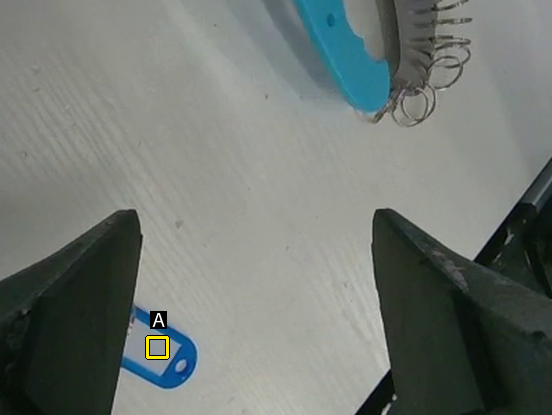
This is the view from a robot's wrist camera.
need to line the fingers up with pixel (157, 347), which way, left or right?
Left.
